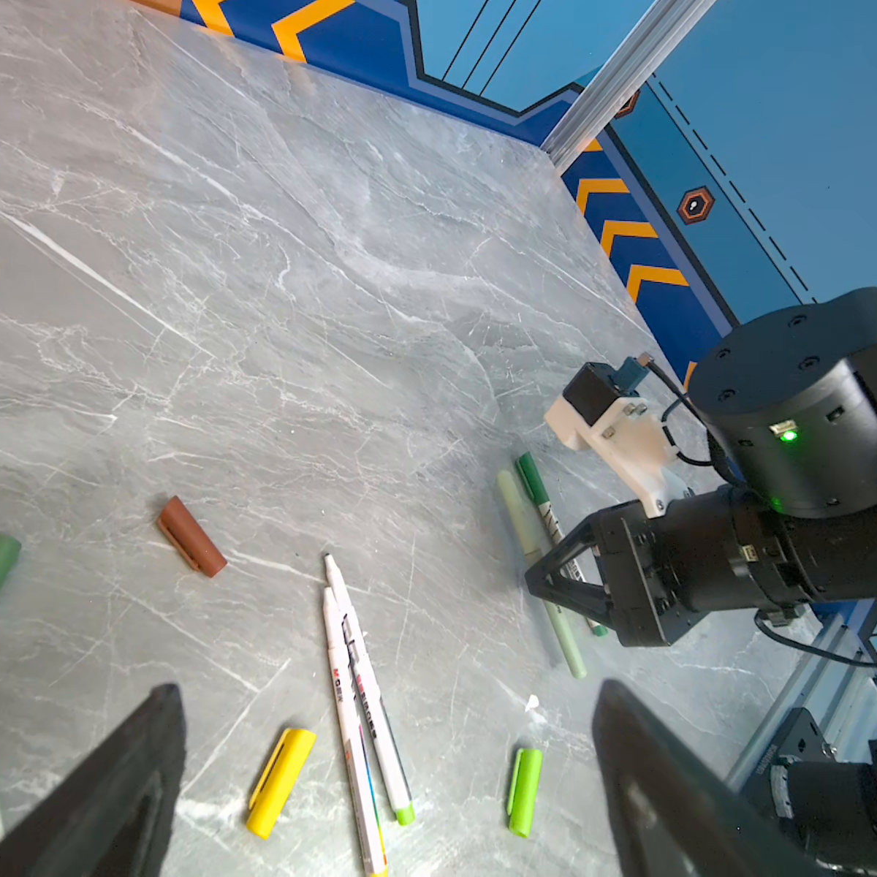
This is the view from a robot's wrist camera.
Prompt: Suppose a detector swapped the horizontal pixel positions of the small brown plastic cap at [178, 525] and the green cap at [529, 756], with x growing rightward. Would the x-value it gives the green cap at [529, 756] be too small or too large? Return JSON.
Response: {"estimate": "too small"}

Prompt: To group a napkin with the small brown plastic cap at [178, 525], which side of the photo, right or left, should it be placed on? Return JSON.
Response: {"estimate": "left"}

Prompt: If the photo were rotated 90 degrees clockwise, which would be further left: the small brown plastic cap at [178, 525] or the green cap at [529, 756]? Return JSON.
Response: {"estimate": "the green cap"}

